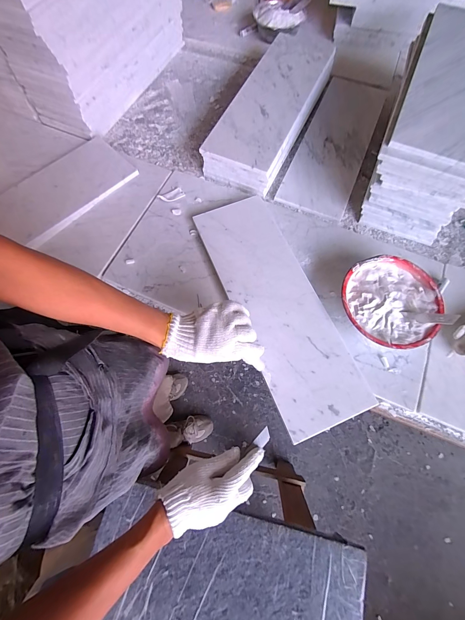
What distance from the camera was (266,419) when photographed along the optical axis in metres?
1.187

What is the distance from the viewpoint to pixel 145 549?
1.043 ft

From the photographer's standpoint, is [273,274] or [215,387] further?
[215,387]

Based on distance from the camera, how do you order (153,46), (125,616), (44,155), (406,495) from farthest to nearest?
(406,495) → (153,46) → (44,155) → (125,616)

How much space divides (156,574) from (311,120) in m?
1.053

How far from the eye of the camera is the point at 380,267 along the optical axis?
49.8 centimetres

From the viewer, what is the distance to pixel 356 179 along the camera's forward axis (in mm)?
628

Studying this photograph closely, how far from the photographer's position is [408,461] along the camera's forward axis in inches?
45.23

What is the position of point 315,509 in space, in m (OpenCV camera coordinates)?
(0.326, 0.784, 1.061)

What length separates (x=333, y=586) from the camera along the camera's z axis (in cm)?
49.8

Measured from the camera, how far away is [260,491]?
3.561ft

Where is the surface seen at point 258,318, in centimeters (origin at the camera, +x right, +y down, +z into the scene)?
(4.7, 1.6, 48.4)

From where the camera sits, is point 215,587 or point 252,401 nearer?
point 215,587

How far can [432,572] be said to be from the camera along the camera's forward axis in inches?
40.14

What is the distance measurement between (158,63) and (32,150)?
426mm

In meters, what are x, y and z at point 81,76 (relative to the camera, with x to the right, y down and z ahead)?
(-0.314, -0.485, 0.562)

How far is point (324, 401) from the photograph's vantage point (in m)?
0.435

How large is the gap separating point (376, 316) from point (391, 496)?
1.069 metres

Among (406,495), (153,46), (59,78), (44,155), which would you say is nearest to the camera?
(59,78)

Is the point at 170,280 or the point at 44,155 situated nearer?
the point at 170,280

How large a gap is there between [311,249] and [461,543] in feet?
4.498

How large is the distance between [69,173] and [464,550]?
1835 mm

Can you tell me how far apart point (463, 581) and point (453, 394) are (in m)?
1.158
